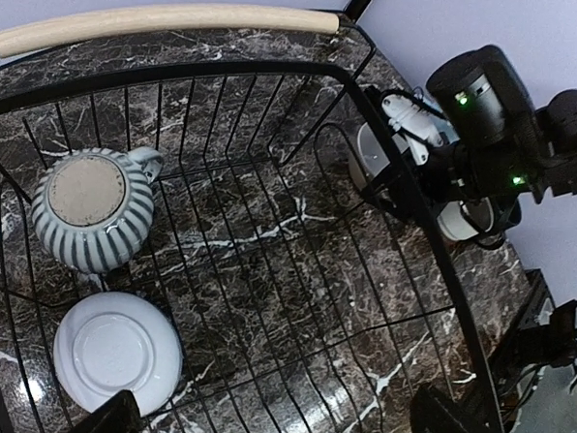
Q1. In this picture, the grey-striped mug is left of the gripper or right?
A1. left

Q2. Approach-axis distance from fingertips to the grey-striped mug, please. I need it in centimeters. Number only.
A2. 13.6

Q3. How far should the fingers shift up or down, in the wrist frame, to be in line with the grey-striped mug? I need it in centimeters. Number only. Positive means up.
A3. 2.0

